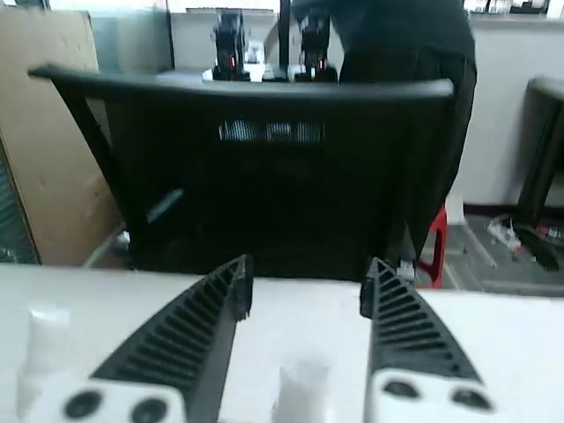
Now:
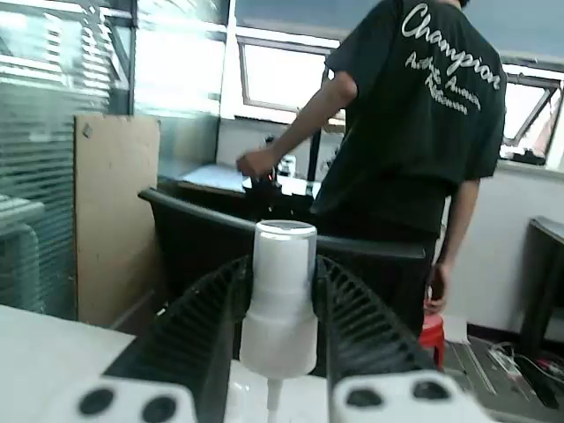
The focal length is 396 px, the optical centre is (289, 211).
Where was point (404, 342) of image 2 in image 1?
on the gripper
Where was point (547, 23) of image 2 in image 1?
out of view
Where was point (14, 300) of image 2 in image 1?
out of view
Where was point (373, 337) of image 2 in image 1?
on the gripper
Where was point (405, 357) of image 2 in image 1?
on the gripper
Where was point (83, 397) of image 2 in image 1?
on the gripper
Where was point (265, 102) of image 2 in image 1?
out of view
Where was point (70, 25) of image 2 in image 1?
out of view
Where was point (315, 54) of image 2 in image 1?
out of view
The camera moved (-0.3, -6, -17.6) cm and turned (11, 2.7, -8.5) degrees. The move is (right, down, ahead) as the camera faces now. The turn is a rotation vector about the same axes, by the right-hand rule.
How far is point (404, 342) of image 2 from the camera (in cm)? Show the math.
Same point in image 1: it moves with the camera, so can't triangulate
Depth by eye ~ 9.2 cm
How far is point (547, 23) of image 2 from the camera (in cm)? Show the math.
Same point in image 1: out of view, so can't triangulate
Depth by eye ~ 176.9 cm
